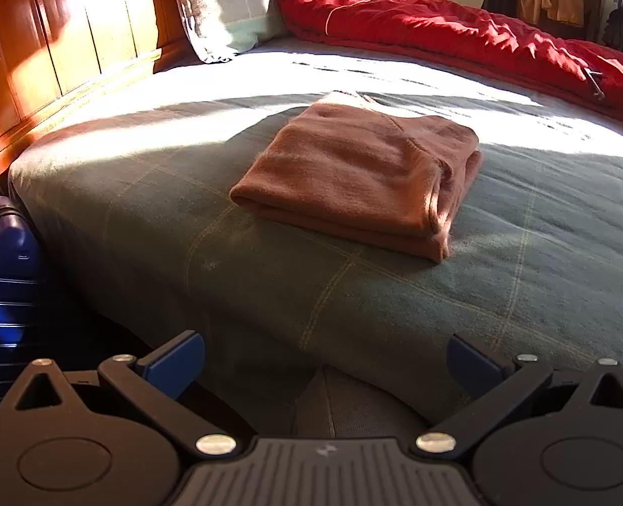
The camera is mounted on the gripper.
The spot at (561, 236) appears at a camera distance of 377 mm.
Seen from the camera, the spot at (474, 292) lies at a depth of 324 mm.
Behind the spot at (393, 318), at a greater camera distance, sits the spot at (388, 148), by 100 mm.
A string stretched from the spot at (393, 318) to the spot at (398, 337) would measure 18 mm.
